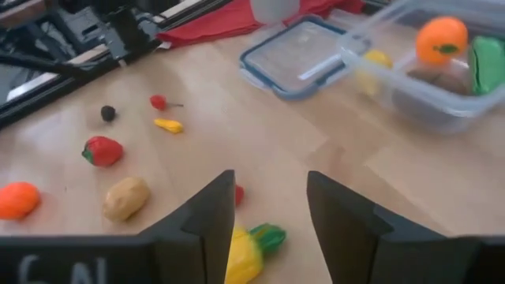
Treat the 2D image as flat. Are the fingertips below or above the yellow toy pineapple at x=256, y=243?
above
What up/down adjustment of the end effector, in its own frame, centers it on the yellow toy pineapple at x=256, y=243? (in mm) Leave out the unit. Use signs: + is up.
-102
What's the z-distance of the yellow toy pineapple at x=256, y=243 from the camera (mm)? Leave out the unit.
217
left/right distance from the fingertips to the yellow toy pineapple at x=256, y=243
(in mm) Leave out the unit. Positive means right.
-6
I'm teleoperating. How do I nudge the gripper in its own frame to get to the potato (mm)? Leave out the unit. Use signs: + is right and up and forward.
(-151, -103, 156)
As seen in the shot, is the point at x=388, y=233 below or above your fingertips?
below
